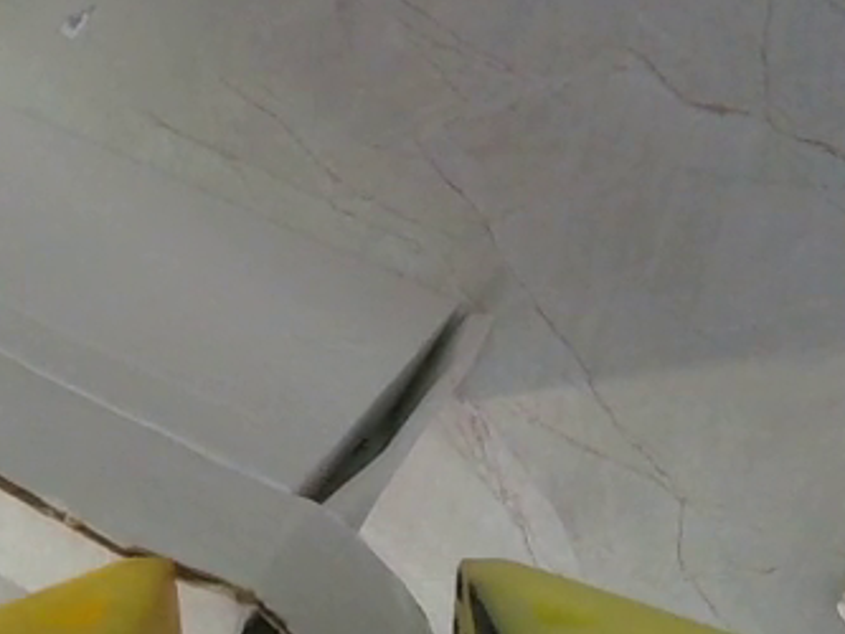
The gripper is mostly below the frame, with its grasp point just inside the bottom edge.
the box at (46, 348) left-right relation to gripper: Left
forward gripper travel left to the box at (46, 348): 0.050 m
